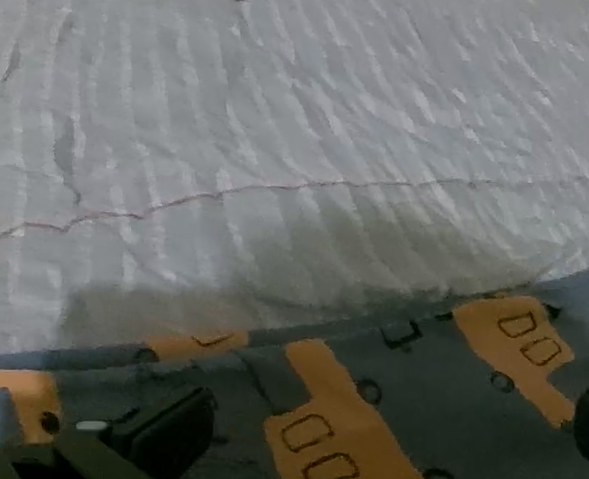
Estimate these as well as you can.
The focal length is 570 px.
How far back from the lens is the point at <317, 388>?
0.191 m
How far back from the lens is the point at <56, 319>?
0.210 m
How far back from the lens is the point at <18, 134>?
0.280 m
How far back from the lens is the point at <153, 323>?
0.215 m
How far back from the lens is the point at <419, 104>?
0.348 m
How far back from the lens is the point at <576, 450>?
0.175 m
